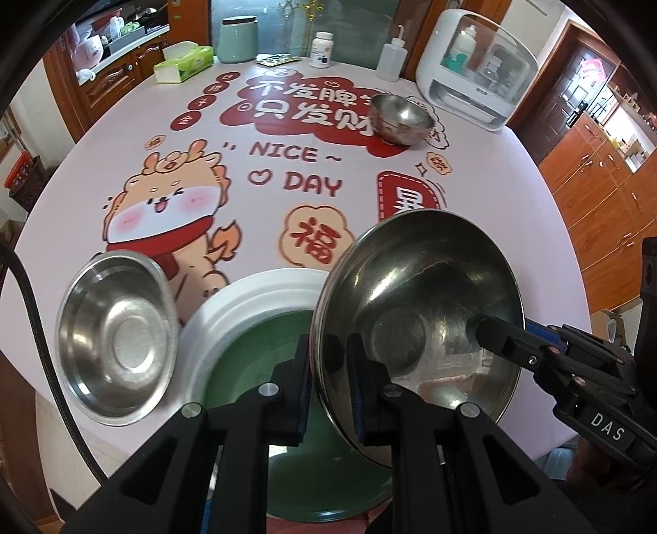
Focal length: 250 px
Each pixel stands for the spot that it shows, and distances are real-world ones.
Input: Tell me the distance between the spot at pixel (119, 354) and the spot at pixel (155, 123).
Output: 0.396 m
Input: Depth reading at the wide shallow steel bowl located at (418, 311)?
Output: 0.145 m
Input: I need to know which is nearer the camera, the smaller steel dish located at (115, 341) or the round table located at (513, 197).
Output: the smaller steel dish
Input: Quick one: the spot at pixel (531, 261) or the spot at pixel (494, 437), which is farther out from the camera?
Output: the spot at pixel (531, 261)
